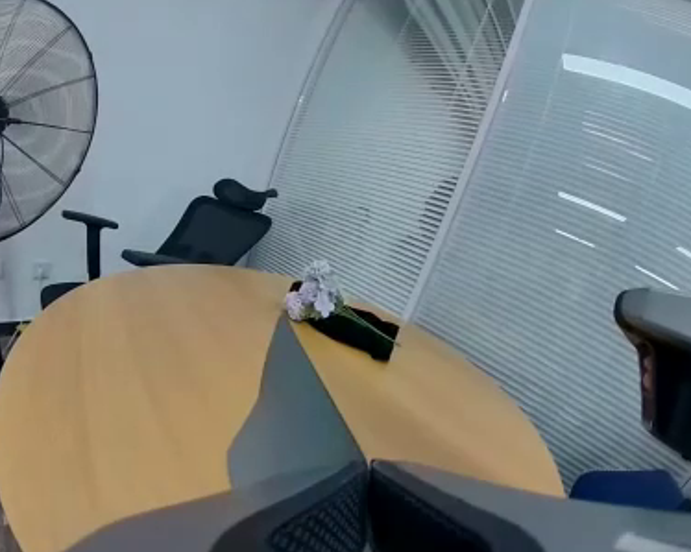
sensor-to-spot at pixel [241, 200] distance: 1321 millimetres
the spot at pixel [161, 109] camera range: 1222 millimetres
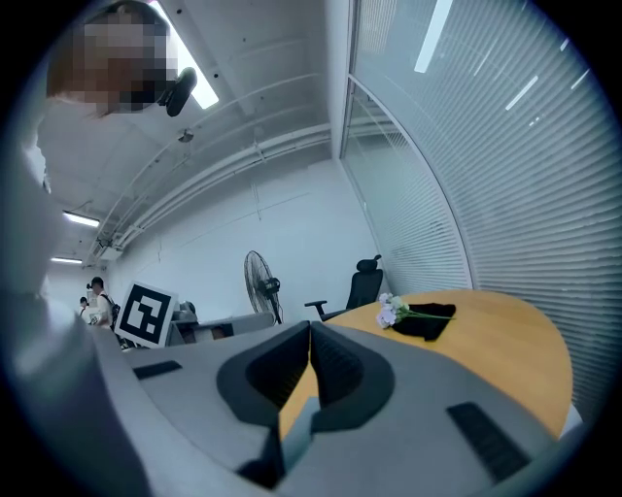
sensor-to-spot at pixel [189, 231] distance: 2153 millimetres
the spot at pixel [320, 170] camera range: 2060 millimetres
